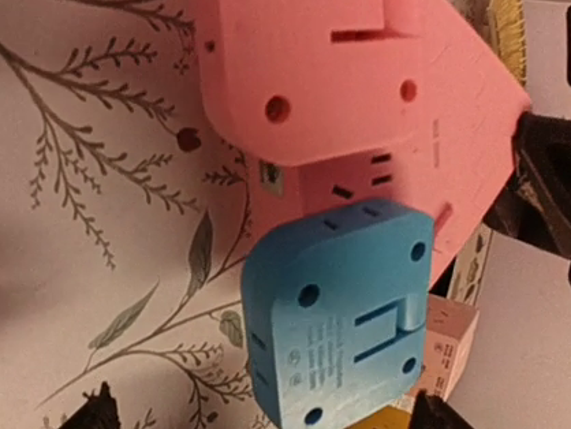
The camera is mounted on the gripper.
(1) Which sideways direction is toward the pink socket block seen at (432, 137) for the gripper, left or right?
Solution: right
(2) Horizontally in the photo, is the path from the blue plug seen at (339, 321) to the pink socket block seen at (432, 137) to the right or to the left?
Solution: right
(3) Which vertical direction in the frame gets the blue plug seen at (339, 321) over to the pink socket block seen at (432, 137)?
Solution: up
